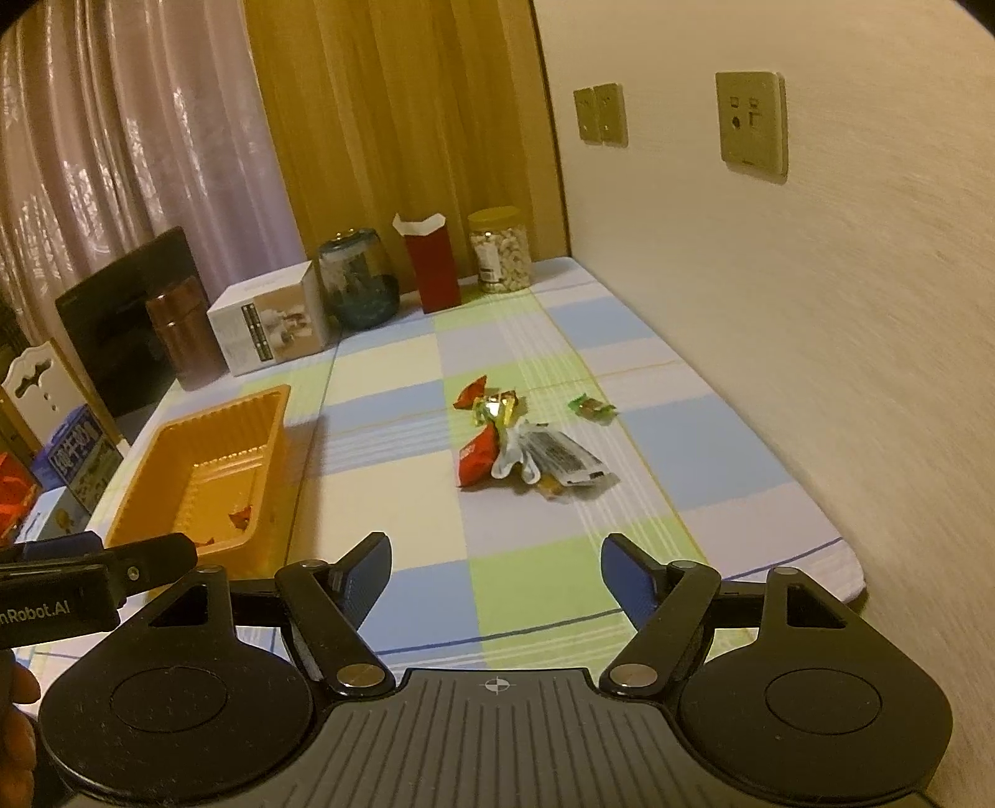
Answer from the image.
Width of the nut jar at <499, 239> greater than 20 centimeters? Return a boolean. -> False
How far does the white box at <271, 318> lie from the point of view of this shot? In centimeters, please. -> 70 centimeters
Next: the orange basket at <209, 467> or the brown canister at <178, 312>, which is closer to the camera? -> The orange basket
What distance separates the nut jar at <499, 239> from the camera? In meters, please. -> 0.74 meters
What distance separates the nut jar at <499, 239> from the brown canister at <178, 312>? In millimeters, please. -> 588 millimeters
